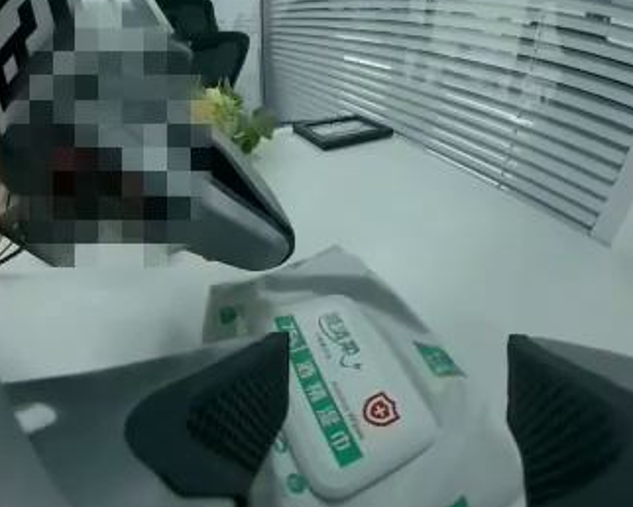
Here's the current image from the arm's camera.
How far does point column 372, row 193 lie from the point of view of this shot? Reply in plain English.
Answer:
Its depth is about 14.8 inches.
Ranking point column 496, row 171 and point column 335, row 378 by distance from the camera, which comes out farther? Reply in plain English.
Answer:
Probably point column 496, row 171.
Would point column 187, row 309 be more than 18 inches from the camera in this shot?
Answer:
No.
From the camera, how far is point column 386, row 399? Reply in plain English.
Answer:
It's 5.8 inches away.
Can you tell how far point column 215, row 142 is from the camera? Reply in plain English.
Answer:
6.9 inches or so.
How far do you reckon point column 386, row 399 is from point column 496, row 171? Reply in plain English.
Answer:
Straight line: 16.1 inches.
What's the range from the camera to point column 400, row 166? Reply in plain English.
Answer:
Approximately 17.1 inches.
